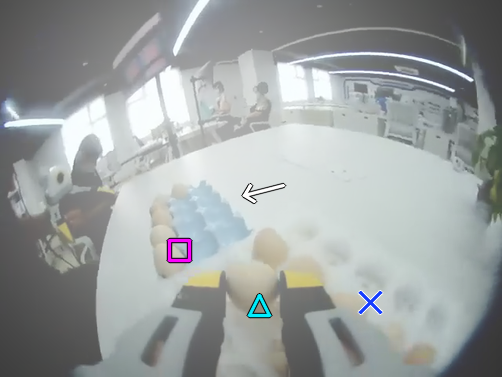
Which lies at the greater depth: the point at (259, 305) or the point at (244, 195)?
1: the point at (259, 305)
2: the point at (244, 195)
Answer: 2
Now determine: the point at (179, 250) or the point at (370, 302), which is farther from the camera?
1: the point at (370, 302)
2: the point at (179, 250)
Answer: 2
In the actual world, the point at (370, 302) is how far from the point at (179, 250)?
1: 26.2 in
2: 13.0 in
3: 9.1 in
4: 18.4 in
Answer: 3
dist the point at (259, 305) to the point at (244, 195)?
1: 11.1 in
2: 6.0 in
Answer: 1
